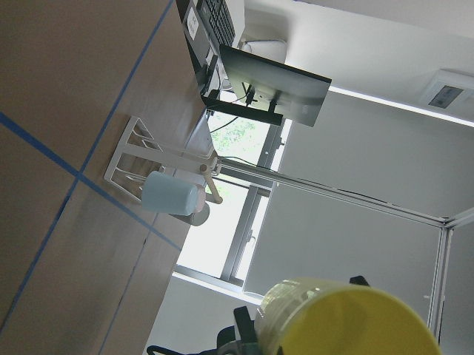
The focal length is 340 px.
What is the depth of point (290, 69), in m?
0.91
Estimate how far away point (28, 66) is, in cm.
39.3
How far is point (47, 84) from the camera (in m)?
0.43
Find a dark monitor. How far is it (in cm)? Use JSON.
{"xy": [278, 88], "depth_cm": 105.2}
